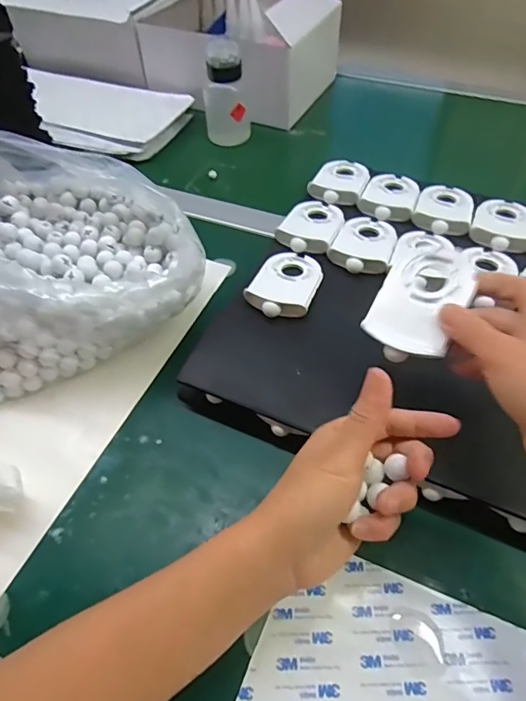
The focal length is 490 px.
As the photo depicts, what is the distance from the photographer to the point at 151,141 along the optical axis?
66.6 centimetres

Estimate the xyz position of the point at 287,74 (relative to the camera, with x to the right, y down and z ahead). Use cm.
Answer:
(3.3, -37.7, 66.4)

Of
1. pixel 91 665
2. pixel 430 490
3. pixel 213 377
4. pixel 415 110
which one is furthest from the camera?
pixel 415 110

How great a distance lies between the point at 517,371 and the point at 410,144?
180.5 cm

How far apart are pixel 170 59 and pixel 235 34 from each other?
0.455 feet

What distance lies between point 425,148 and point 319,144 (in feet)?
4.253

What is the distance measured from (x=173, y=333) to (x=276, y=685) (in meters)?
0.292

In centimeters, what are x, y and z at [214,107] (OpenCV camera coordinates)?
(-6.8, -34.0, 67.9)

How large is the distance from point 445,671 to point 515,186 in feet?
5.692

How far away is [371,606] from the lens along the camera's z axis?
1.030 feet

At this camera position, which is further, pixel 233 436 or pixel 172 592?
pixel 233 436

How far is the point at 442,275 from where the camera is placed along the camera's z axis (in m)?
0.339

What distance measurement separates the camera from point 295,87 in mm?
698

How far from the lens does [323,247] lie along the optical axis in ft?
1.579

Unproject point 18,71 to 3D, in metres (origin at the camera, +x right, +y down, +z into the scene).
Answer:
(-0.265, -0.303, 0.528)

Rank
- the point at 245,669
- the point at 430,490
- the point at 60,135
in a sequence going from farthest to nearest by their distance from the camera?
the point at 60,135 → the point at 430,490 → the point at 245,669

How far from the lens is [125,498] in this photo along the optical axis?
36.2cm

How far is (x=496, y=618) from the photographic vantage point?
309 mm

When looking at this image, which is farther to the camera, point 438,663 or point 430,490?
point 430,490

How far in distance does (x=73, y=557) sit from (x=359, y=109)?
1.878 meters

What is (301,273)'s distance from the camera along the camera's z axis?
46.4 centimetres

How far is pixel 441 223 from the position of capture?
0.495 m
